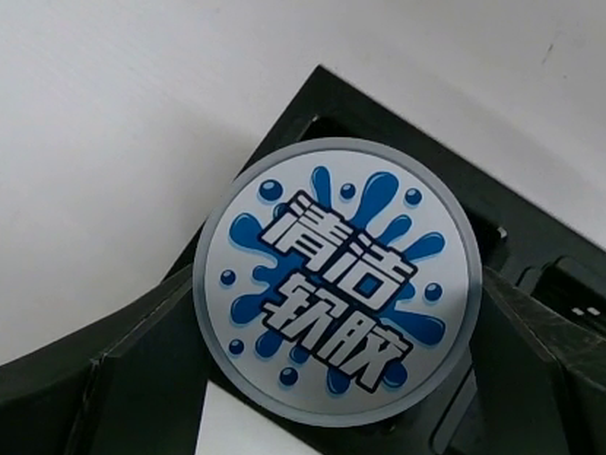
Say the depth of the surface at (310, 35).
33.7 cm.
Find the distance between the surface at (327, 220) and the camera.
12.2 cm.
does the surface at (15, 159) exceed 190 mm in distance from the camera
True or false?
True.
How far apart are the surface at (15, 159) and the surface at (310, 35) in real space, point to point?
17.7 cm.
